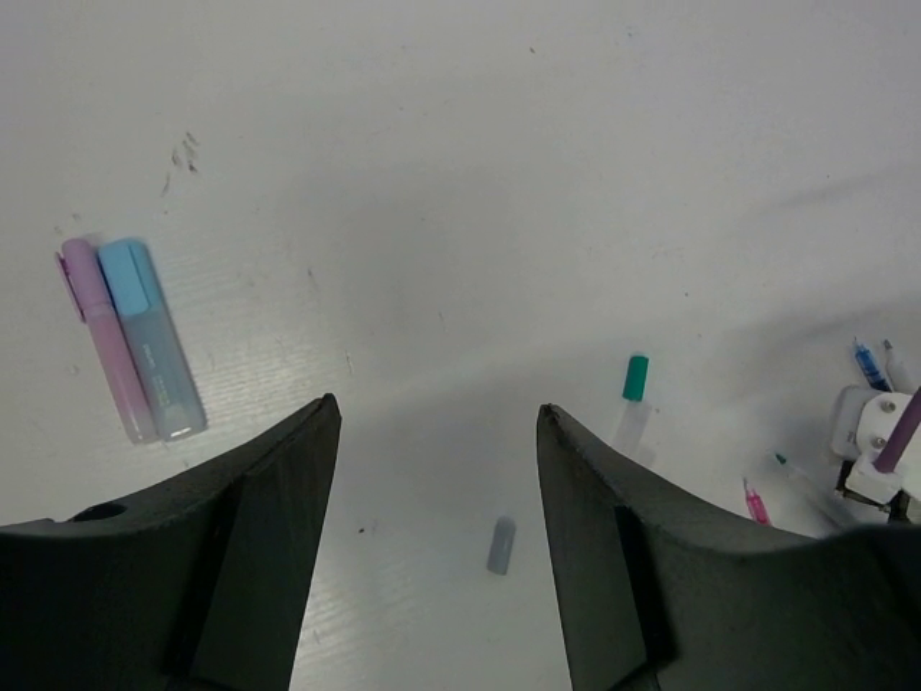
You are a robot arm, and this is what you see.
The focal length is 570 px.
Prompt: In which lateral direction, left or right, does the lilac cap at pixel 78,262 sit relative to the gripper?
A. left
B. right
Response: A

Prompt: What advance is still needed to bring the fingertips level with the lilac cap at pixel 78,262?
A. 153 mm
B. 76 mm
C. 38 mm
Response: A

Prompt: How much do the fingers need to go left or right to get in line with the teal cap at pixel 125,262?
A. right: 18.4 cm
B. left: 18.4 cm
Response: B

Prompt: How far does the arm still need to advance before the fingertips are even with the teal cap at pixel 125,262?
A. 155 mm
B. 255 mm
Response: A

